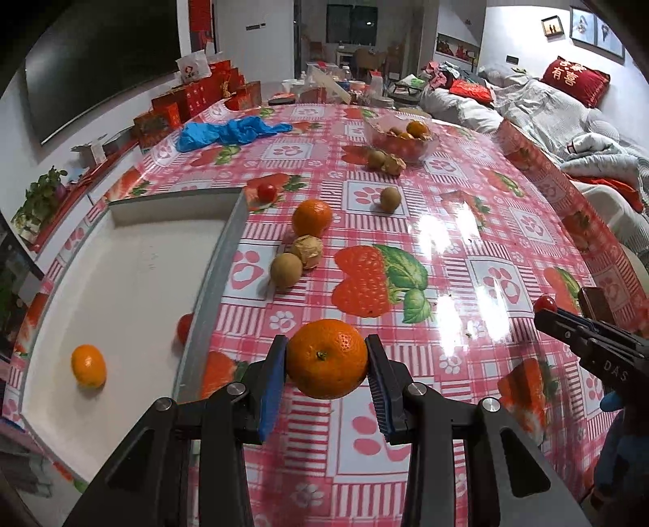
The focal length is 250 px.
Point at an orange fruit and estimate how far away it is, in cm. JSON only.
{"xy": [312, 216], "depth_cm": 21.0}
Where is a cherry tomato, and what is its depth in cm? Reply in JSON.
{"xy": [539, 306], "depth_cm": 15.1}
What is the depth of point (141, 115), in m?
1.145
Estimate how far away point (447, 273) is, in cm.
21.6
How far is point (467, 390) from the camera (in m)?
0.149
